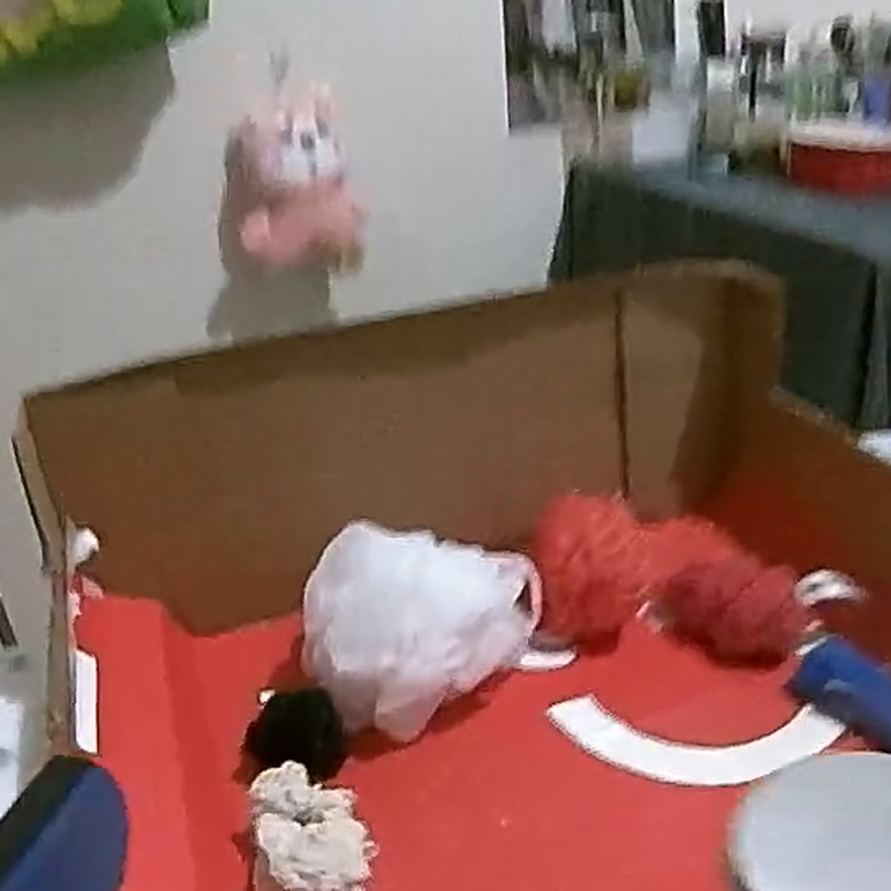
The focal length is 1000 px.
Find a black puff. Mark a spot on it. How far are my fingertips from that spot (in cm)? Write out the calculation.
Where the fingertips would meet: at (530, 739), depth ~ 13.1 cm
Black puff: at (294, 729), depth ~ 36.1 cm
Ahead = object depth - fingertip depth = 36.1 - 13.1 = 23.0 cm
Right of the fingertips ~ -9.0 cm
Down from the fingertips ~ 5.9 cm
Distance = sqrt(ahead**2 + right**2 + down**2) = sqrt(23.0**2 + (-9.0)**2 + 5.9**2) = 25.4 cm
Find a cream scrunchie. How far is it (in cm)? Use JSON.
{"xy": [302, 831], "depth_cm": 29.0}
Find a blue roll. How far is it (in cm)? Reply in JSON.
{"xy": [872, 695], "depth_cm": 37.6}
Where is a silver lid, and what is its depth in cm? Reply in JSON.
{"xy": [849, 857], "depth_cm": 17.7}
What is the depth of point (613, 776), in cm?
36.6
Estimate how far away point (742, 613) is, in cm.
42.0
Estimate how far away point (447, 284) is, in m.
1.484
